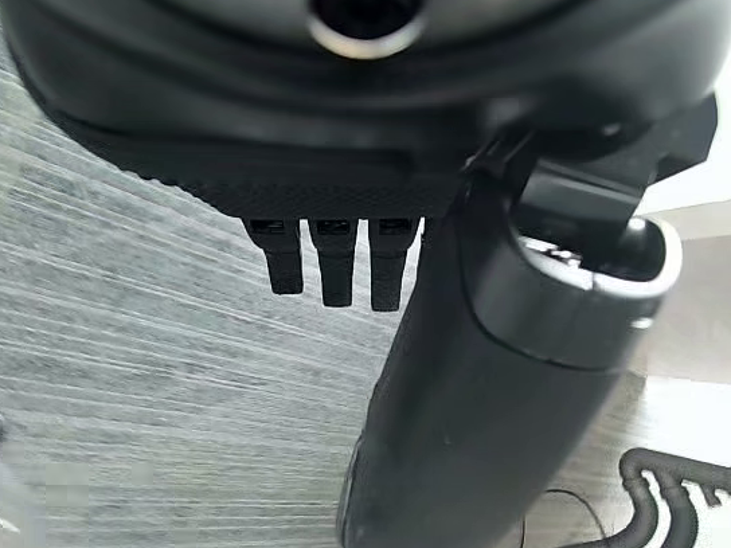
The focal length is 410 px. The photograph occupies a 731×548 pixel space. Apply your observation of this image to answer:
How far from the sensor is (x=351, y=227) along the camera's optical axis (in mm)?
134

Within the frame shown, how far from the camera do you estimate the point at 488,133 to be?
55 mm

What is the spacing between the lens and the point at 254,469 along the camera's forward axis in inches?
22.09

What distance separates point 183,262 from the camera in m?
0.508

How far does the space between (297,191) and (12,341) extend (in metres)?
0.497

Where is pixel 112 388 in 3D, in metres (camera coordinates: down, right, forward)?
(0.134, -0.294, 0.465)

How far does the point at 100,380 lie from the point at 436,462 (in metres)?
0.509

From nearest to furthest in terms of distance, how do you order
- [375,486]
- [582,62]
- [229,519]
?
[582,62] < [375,486] < [229,519]

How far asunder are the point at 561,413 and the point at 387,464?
3.2 cm

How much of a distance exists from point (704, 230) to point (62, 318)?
780mm

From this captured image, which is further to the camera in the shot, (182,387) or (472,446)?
(182,387)

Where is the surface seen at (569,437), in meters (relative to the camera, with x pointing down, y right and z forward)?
(0.027, 0.033, 0.064)

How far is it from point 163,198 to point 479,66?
1.702 feet

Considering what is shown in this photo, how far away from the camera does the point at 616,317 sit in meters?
0.056

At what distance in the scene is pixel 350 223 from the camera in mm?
129

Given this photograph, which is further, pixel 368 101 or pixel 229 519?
pixel 229 519

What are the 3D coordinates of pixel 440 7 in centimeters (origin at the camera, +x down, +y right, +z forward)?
(-2.6, 0.7, 4.3)

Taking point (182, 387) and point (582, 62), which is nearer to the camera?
point (582, 62)

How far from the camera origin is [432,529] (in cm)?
7.3

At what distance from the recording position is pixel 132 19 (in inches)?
1.74

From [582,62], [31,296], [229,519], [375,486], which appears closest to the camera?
[582,62]

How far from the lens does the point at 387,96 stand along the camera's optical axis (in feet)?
0.164

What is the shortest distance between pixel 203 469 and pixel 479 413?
22.30 inches
